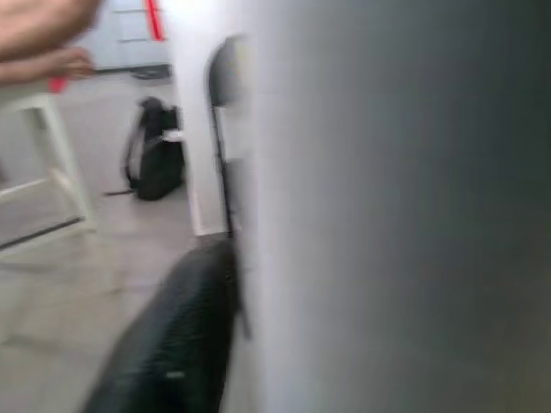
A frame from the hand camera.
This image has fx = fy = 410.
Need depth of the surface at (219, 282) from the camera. 3.3 in
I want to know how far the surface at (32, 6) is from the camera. 32.2 in
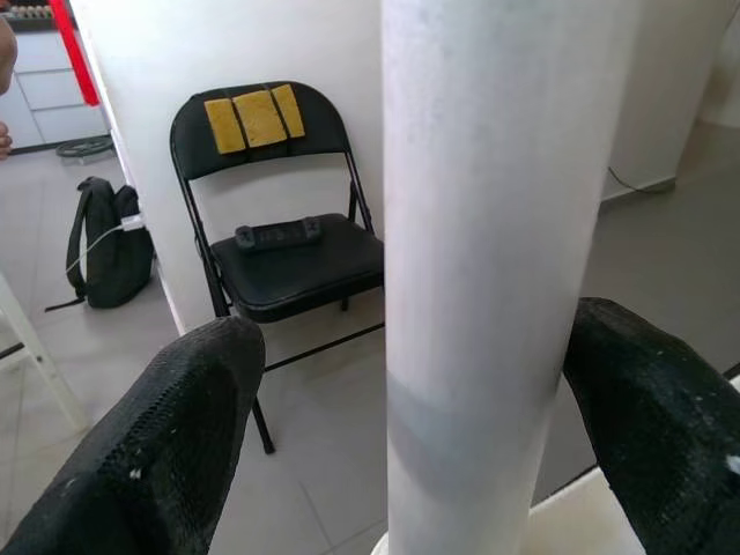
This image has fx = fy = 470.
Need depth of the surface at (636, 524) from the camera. 2.9 in
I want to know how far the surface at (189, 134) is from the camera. 38.8 in
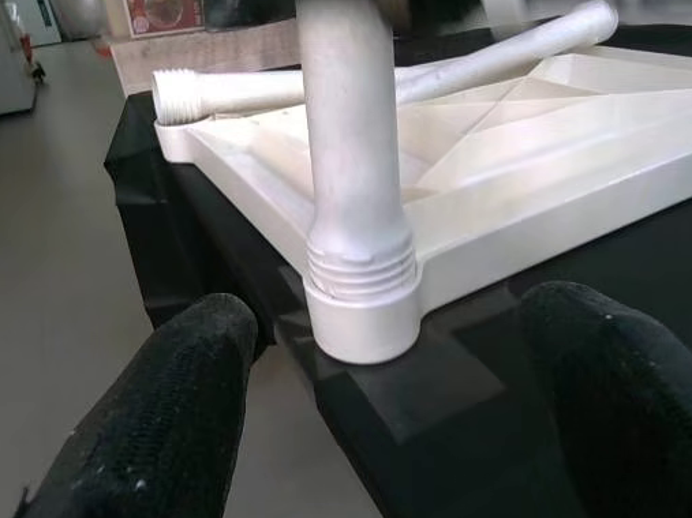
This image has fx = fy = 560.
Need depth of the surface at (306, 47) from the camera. 7.5 in
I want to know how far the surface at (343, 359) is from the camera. 9.6 in
